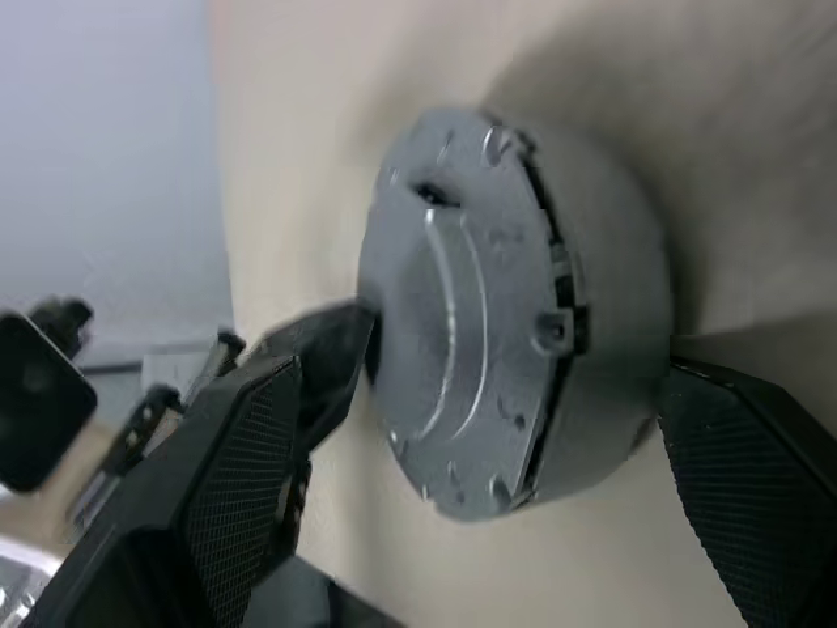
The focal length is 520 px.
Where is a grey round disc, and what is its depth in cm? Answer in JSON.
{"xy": [475, 278], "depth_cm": 8.9}
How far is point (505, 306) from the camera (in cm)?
8.3
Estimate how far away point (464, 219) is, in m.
0.095
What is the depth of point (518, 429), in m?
0.083
